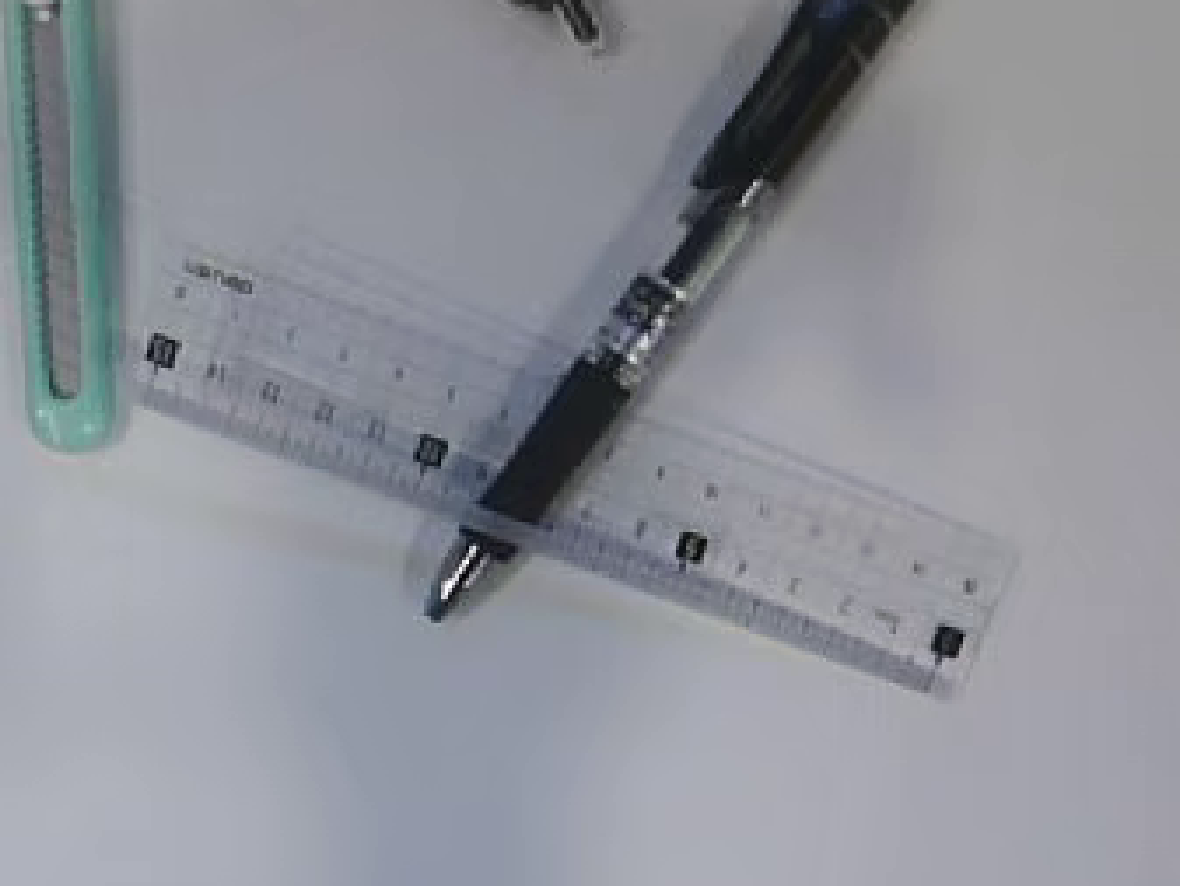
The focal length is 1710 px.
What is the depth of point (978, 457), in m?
0.309
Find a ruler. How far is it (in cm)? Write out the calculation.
Pixel: (313, 362)
Edge pixels: (151, 299), (993, 615)
Size in pixels = √((993 − 151)² + (615 − 299)²) = 899 px
Real size ≈ 16.0 cm
Distance from the camera = focal length × real size / size in pixels = 1710 × 16.0 / 899 = 30.4 cm
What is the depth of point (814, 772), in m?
0.317
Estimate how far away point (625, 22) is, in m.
0.308
